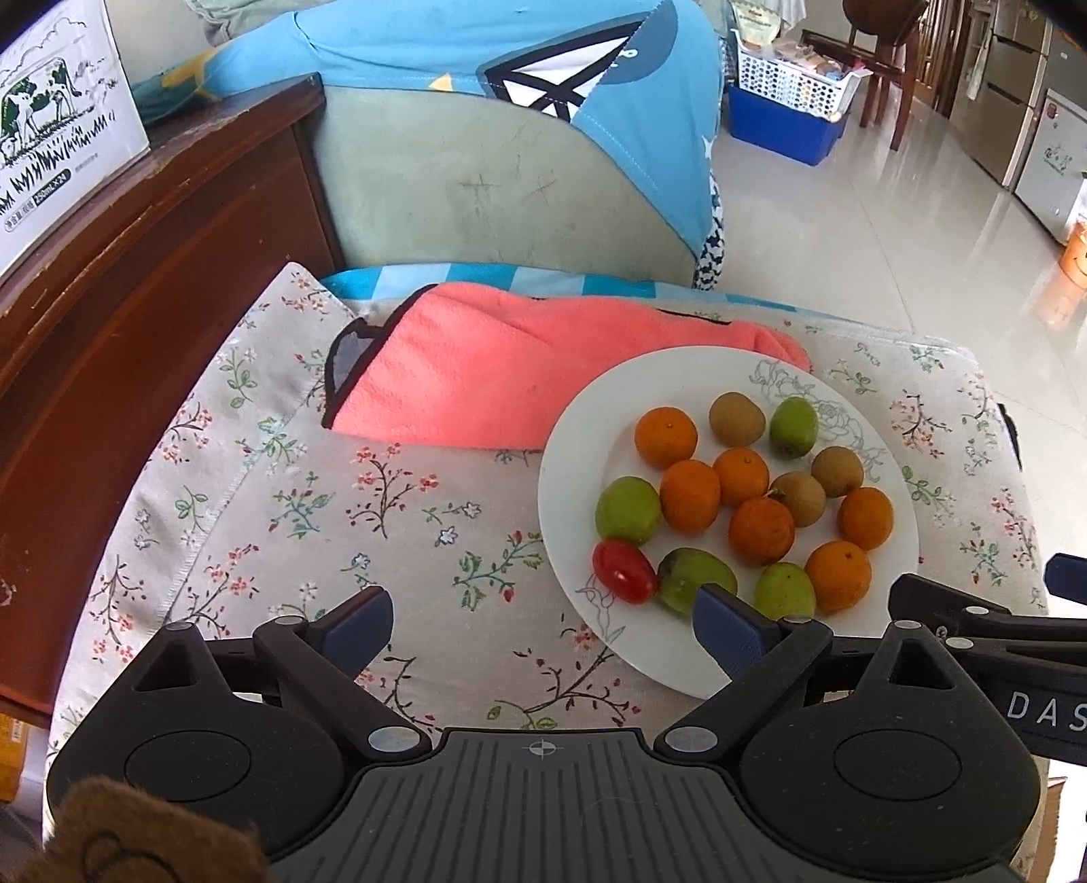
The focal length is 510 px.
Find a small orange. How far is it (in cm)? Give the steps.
Pixel: (688, 485)
Edge pixels: (689, 460), (689, 534)
Apparent size = 534 - 460 = 74 px
True size ~ 3.4 cm
Depth = focal length * true size / apparent size = 510 * 3.4 / 74 = 23.4 cm
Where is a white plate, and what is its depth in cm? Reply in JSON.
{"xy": [590, 445], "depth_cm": 25.9}
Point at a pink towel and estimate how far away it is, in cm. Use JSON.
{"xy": [469, 366], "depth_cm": 27.9}
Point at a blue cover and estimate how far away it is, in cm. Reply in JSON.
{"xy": [632, 72], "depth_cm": 24.5}
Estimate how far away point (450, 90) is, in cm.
27.9
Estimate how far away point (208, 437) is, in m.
0.27
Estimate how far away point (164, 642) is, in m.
0.07
